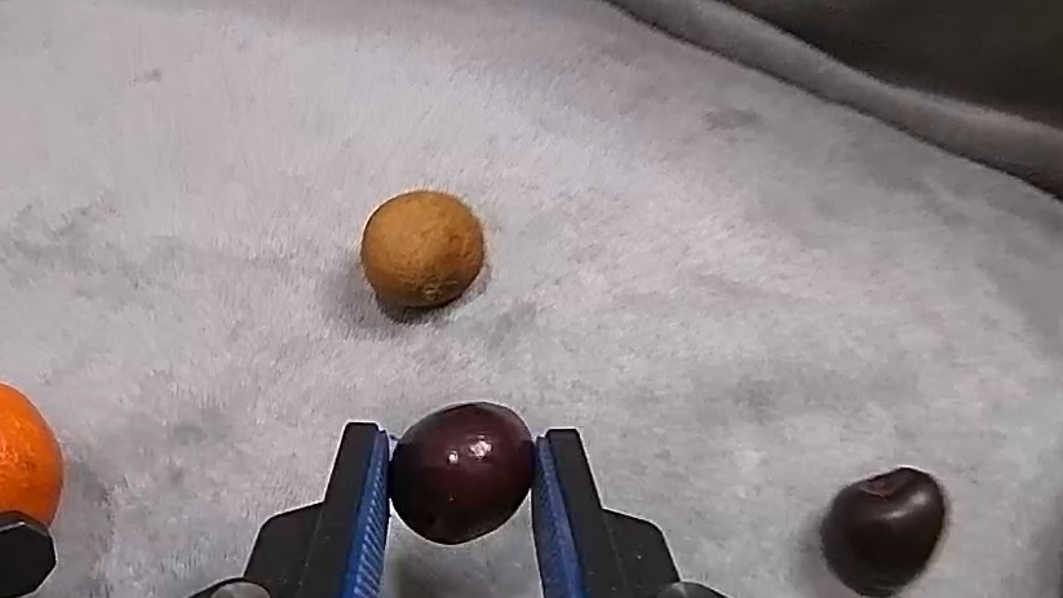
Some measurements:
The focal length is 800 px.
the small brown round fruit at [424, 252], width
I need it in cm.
2.9 cm
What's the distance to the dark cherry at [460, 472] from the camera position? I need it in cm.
11.2 cm
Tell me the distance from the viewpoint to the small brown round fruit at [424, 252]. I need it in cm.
17.4 cm
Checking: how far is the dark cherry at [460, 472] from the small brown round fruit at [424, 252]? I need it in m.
0.070 m
